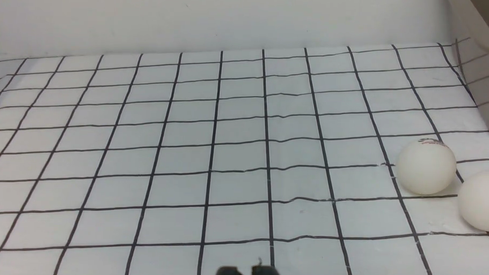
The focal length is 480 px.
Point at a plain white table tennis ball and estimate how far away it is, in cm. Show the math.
Position in the image: (425, 162)
Edges: (425, 138), (425, 194)
Size in the image = 194 - 138 = 56 px
True size: about 3.9 cm
Depth = focal length * true size / size in the image = 480 * 3.9 / 56 = 33.4 cm
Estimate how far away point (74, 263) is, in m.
0.324
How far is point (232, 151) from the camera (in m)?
0.409
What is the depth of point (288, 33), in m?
0.538
